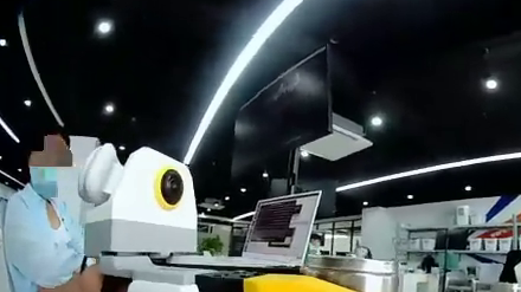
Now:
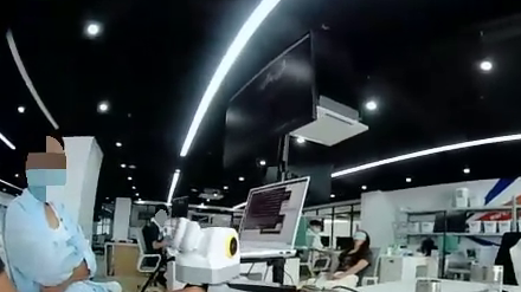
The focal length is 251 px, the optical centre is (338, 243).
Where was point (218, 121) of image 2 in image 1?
[225, 130]
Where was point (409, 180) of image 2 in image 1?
[410, 197]
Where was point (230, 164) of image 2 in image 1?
[238, 175]
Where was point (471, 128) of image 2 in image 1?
[474, 145]
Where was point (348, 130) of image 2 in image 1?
[353, 146]
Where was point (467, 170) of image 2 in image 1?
[468, 188]
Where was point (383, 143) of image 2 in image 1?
[385, 159]
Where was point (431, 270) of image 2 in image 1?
[432, 287]
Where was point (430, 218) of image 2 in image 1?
[431, 234]
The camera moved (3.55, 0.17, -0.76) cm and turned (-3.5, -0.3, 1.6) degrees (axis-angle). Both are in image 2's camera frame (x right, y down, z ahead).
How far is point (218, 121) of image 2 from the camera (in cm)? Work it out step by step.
Same point in image 1: (225, 130)
Lens distortion: too large to triangulate
Depth by eye ≈ 349.1 cm
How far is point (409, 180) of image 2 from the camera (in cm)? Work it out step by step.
Same point in image 1: (410, 197)
Lens distortion: small
Corrected for the turn = (410, 197) rotated by (3.5, 0.3, -1.6) degrees = (411, 179)
Shift in x = 411 − 409 = 2 px, too small to triangulate
Depth by eye ≈ 572.4 cm
